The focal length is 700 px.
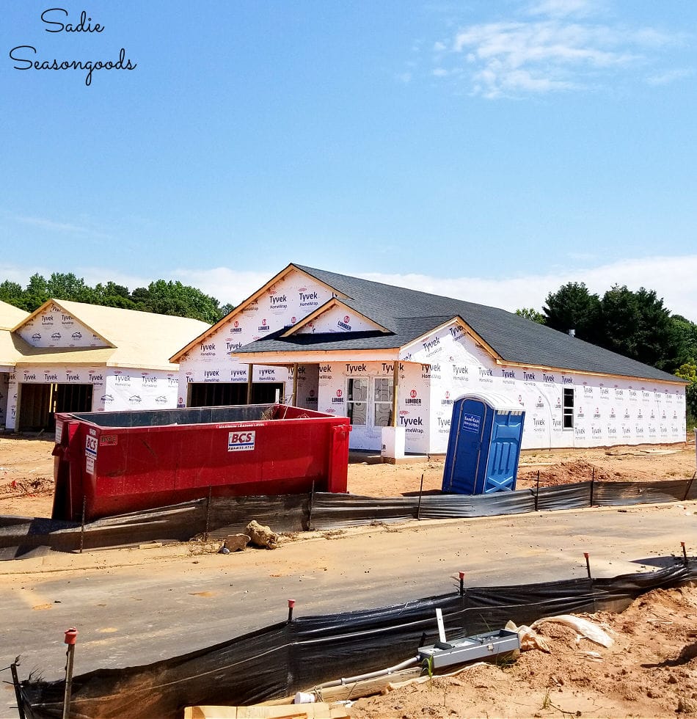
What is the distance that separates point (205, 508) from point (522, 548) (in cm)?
513

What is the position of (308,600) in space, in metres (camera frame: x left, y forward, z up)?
(0.46, 7.97, -2.75)

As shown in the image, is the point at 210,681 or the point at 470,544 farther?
the point at 470,544

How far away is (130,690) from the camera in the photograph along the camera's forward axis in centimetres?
453

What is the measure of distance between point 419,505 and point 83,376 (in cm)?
2273

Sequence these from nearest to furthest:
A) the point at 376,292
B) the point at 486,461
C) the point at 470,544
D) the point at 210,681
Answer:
the point at 210,681, the point at 470,544, the point at 486,461, the point at 376,292

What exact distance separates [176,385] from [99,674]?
31771mm

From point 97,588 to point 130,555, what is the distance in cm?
154

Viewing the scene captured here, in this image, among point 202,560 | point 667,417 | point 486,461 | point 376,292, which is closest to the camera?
point 202,560

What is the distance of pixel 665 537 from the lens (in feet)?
41.5

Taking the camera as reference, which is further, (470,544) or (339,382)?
(339,382)

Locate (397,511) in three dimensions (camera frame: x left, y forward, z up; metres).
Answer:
(-0.91, 13.02, -2.84)

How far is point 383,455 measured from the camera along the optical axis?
21.0 metres

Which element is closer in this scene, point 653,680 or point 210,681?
point 210,681

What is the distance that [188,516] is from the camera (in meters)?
10.7

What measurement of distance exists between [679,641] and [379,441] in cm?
1572

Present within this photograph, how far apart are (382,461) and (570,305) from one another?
48.7 meters

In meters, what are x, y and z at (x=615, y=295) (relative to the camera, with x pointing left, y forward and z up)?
(-24.07, 62.78, 5.78)

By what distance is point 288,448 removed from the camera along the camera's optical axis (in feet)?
40.4

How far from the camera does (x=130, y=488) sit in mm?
10453

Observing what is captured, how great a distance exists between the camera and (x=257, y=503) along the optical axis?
11.2 metres

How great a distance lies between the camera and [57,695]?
4246 millimetres

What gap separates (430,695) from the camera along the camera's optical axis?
221 inches
